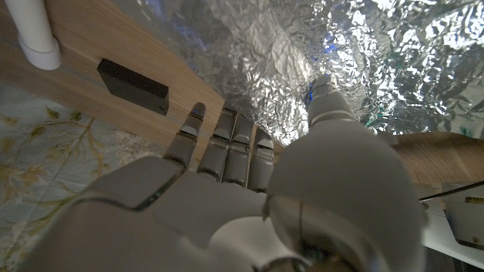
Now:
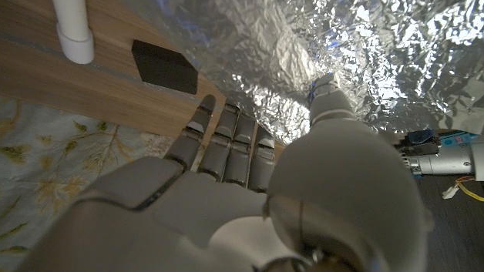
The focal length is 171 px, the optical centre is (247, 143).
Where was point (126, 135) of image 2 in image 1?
[99, 129]
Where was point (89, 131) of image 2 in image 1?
[61, 119]
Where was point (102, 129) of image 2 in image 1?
[75, 119]
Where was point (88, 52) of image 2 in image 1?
[53, 61]
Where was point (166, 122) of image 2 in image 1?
[141, 127]
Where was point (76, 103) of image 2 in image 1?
[49, 92]
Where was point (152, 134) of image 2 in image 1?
[128, 133]
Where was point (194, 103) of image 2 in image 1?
[167, 119]
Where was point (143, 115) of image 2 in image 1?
[118, 116]
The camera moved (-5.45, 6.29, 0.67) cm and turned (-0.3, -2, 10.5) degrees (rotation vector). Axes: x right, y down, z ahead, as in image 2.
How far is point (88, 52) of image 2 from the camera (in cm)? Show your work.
Same point in image 1: (53, 61)
Lens distortion: small, but non-square pixels can throw off triangulation
Estimated depth ~ 24.4 cm
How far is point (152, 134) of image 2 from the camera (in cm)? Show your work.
Same point in image 1: (128, 133)
Lens distortion: small
Corrected for the turn = (128, 133) rotated by (0.3, 2, -10.5) degrees = (137, 153)
Parallax in y = 153 - 134 = 19 px
Pixels from centre = 153 - 143 = 10 px
Depth = (focal length * move down - pixels from centre * move ahead) / parallax = (171 * 6.29 - 10 * 0.67) / 19 = (1075.59 - 6.7) / 19 = 1068.89 / 19 = 56.3 cm
